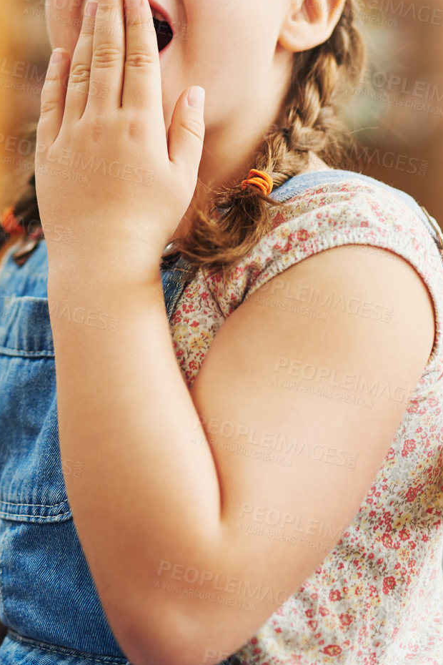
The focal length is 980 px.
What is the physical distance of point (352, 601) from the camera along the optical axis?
63 centimetres

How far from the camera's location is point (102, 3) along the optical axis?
63cm

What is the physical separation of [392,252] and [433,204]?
4.01 meters

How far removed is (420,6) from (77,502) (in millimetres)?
4141

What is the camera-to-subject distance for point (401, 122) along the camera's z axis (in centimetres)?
421

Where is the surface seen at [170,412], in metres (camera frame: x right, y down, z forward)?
(-0.03, 0.04, 0.54)

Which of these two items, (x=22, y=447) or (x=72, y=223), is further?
(x=22, y=447)

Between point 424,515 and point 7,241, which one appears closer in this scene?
point 424,515

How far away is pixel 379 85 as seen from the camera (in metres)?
3.70

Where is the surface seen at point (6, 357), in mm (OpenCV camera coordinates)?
(-170, 19, 773)

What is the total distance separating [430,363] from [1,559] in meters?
0.33

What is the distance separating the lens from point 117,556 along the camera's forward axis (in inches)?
21.1

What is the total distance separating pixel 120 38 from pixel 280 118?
18 cm

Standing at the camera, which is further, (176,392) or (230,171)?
(230,171)

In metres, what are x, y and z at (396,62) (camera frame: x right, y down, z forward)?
(0.76, -1.16, 4.16)

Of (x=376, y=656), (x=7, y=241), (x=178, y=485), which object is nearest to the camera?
(x=178, y=485)

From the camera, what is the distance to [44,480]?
69 cm

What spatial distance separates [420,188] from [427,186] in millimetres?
33

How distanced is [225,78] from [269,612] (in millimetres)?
351

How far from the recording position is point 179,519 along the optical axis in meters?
0.52

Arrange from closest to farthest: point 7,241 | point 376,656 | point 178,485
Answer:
point 178,485, point 376,656, point 7,241

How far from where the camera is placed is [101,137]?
23.7 inches

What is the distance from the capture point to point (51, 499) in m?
0.68
